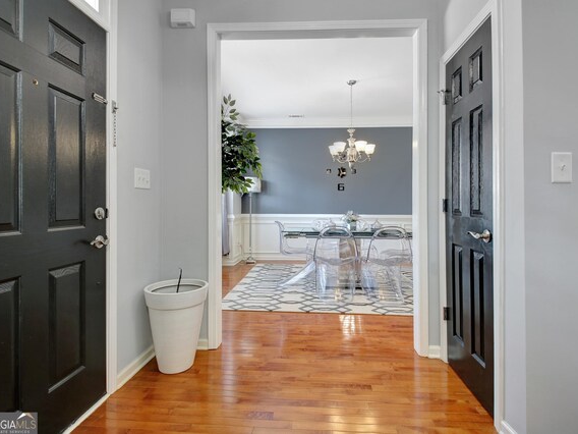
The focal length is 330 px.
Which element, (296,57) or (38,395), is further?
(296,57)

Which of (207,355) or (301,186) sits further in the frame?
(301,186)

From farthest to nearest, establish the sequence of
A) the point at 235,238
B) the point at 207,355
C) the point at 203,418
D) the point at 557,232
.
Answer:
the point at 235,238 → the point at 207,355 → the point at 203,418 → the point at 557,232

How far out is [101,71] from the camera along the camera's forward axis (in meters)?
1.79

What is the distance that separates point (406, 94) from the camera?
502 centimetres

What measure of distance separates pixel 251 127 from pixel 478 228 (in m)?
5.49

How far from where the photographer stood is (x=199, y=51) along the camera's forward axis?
7.96ft

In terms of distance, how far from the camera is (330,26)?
2.35 meters

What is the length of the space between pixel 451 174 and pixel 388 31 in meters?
1.14

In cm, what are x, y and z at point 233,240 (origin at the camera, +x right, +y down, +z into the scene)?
(-102, 44, 611)

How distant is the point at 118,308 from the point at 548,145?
90.4 inches

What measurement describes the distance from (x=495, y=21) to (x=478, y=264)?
1190 millimetres

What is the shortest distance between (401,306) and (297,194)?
140 inches

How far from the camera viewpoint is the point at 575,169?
4.27 feet

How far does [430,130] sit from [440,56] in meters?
0.52

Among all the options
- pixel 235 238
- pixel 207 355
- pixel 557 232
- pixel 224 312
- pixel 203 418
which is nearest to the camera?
pixel 557 232

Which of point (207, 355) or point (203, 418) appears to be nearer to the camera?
point (203, 418)

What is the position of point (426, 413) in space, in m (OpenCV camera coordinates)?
(0.70, 1.00, 1.65)

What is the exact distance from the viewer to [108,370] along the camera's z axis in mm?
1850

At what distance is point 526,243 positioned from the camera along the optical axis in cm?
132

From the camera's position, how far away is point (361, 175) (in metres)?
6.46

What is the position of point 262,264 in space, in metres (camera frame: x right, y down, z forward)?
(-0.50, 0.89, 6.17)

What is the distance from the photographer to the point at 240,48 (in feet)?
11.8
